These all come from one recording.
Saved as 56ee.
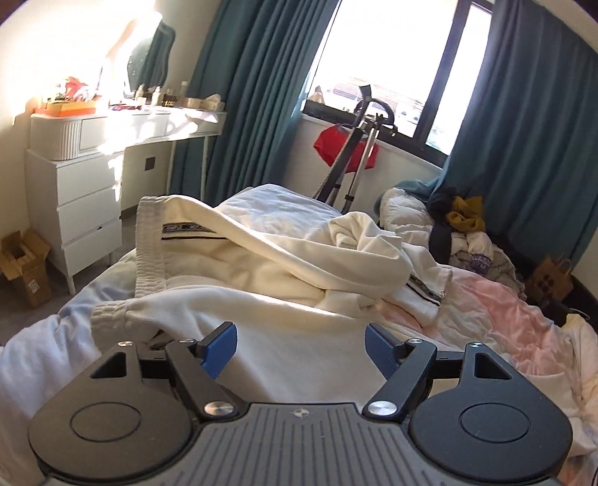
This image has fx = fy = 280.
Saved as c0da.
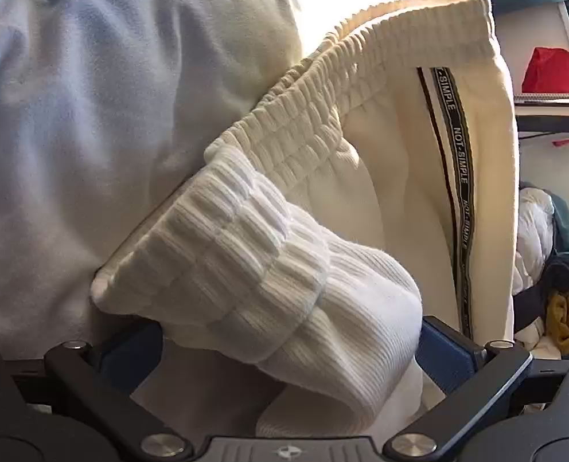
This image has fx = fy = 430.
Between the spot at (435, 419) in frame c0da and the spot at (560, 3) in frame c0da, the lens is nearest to the spot at (435, 419) in frame c0da.
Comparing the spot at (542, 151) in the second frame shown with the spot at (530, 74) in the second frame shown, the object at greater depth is the spot at (542, 151) in the second frame shown.
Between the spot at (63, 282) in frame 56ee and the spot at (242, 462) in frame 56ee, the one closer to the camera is the spot at (242, 462) in frame 56ee.
